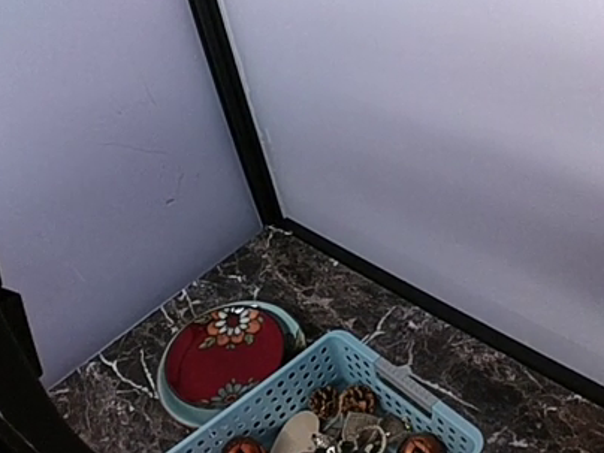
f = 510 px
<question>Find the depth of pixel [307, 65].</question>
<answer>It's roughly 60.1 cm from the lens.</answer>
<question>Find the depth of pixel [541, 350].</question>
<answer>It's roughly 55.8 cm from the lens.</answer>
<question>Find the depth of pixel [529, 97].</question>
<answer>It's roughly 39.3 cm from the lens.</answer>
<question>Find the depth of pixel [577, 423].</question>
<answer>It's roughly 46.2 cm from the lens.</answer>
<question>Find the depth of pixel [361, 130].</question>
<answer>It's roughly 59.6 cm from the lens.</answer>
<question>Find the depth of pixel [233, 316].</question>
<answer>It's roughly 67.7 cm from the lens.</answer>
